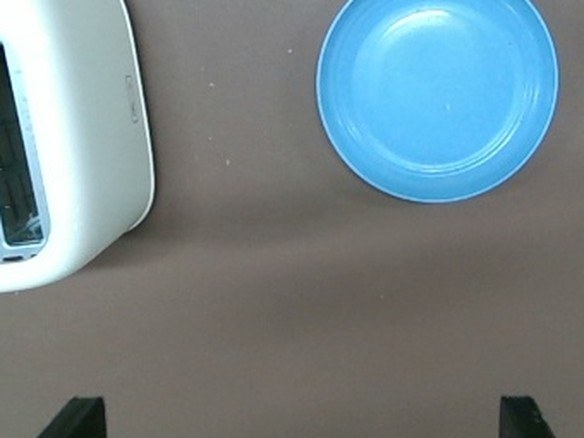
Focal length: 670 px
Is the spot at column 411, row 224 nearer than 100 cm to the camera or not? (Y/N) Y
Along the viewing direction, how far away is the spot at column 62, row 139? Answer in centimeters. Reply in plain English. The spot at column 62, row 139 lies at roughly 42.8 cm from the camera.
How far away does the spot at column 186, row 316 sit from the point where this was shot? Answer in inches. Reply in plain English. From the lens, the spot at column 186, row 316 is about 24.8 in away.
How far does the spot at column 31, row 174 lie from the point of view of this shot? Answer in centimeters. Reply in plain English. Measured from the camera, the spot at column 31, row 174 is 43.0 cm away.
